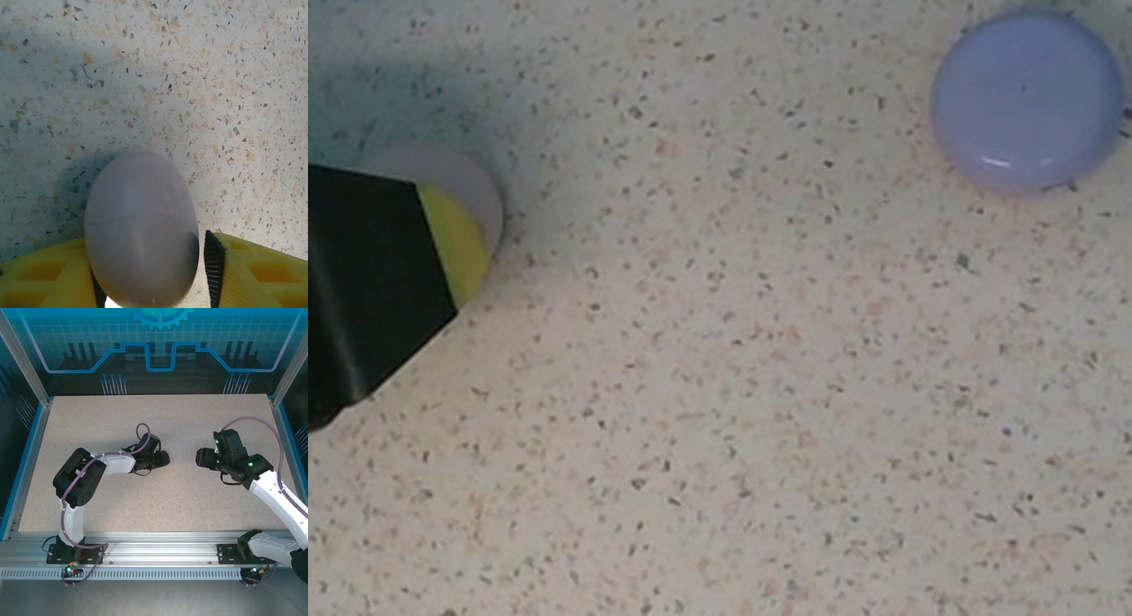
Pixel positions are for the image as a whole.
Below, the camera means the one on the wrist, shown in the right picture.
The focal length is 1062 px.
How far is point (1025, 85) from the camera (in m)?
0.273
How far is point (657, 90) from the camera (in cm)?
32.9
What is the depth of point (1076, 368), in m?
0.274
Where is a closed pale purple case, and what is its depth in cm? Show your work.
Pixel: (1028, 98)
Endpoints: (960, 169), (1095, 32)
Span in pixels = √((1095 - 960)² + (169 - 32)²) = 192 px
True span ≈ 4.9 cm
Distance from the camera = focal length × true span / span in pixels = 1062 × 4.9 / 192 = 27.1 cm
